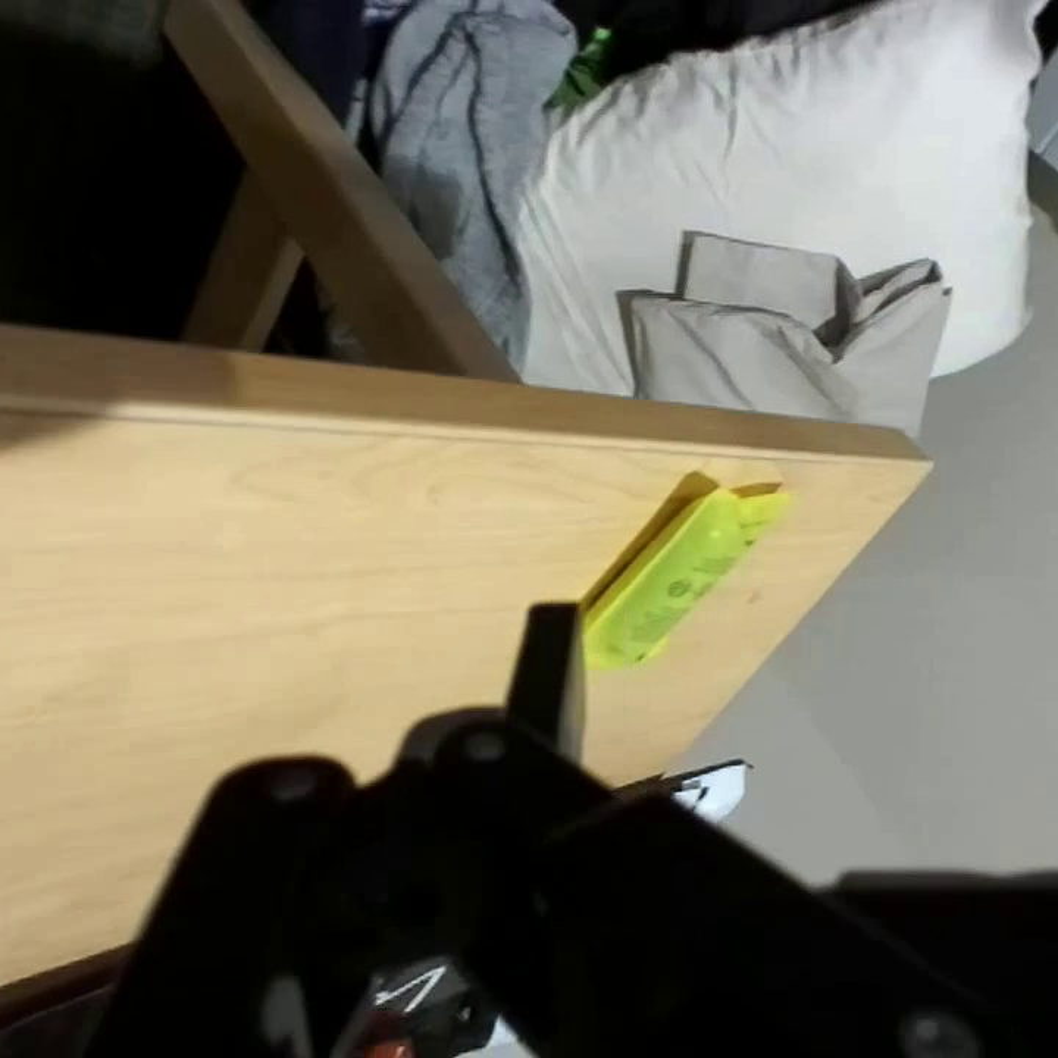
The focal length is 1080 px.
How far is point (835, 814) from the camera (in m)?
1.745
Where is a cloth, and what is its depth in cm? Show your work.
Location: (783, 340)
Edge pixels: (627, 308), (936, 348)
Span in the image = sqrt((936 - 627)**2 + (348 - 308)**2) = 312 px
True span ~ 31.5 cm
Distance = focal length * true span / span in the image = 1080 * 31.5 / 312 = 109.0 cm
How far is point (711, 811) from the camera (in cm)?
62.0
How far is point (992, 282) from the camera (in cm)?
109.4
